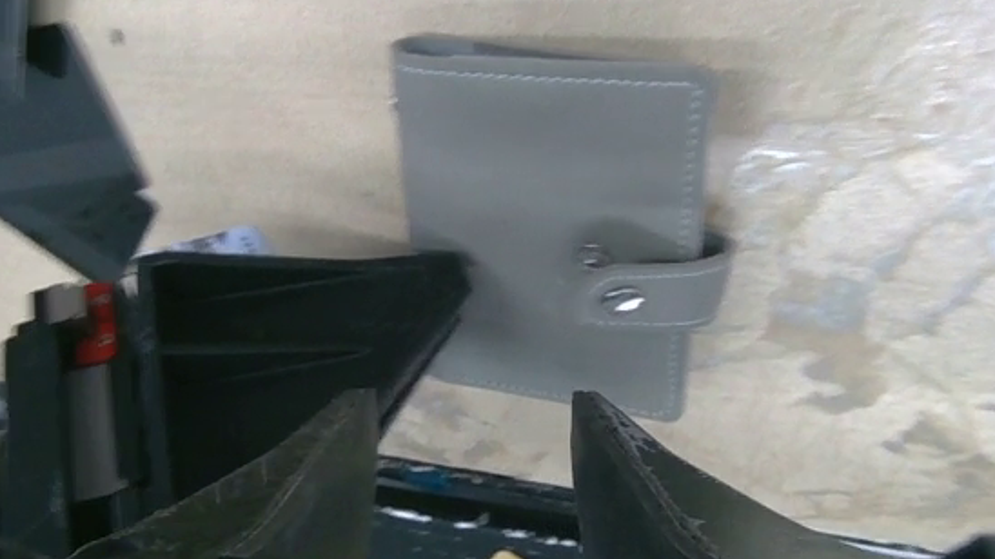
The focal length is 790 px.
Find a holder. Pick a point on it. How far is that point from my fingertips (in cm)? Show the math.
Where the fingertips would meet: pixel (473, 416), depth: about 14.8 cm
Holder: pixel (552, 222), depth: about 19.7 cm
Ahead = object depth - fingertip depth = 19.7 - 14.8 = 4.9 cm
Right of the fingertips: about 1.9 cm
Down from the fingertips: about -4.0 cm
Distance = sqrt(ahead^2 + right^2 + down^2) = sqrt(4.9^2 + 1.9^2 + (-4.0)^2) = 6.6 cm
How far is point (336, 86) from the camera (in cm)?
21.1
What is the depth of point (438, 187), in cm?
20.2
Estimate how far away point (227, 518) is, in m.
0.08
